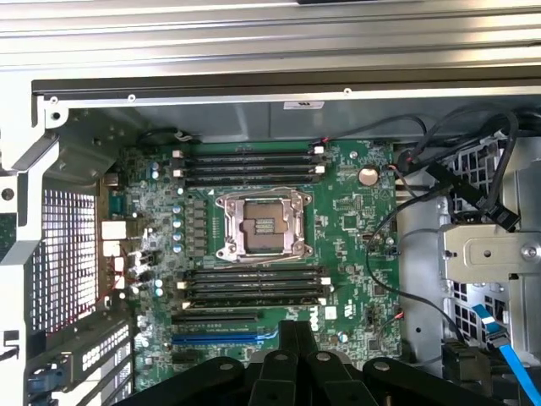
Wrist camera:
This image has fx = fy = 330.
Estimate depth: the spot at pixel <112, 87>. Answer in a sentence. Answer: Seen from the camera, the spot at pixel <112, 87> lies at a depth of 21.1 centimetres.
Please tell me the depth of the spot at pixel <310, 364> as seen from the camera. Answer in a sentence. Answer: Relative to the camera, the spot at pixel <310, 364> sits at a depth of 10.1 centimetres.
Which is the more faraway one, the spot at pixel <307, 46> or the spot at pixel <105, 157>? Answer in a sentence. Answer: Between the spot at pixel <307, 46> and the spot at pixel <105, 157>, the more distant from the lens is the spot at pixel <307, 46>.
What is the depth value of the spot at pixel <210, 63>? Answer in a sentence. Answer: From where the picture was taken, the spot at pixel <210, 63> is about 38.6 centimetres away.
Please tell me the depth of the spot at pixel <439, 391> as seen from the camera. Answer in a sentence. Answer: The spot at pixel <439, 391> is at a depth of 8.7 centimetres.
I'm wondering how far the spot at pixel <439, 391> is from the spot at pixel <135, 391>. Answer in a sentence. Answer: The straight-line distance between the spot at pixel <135, 391> and the spot at pixel <439, 391> is 35.7 centimetres.
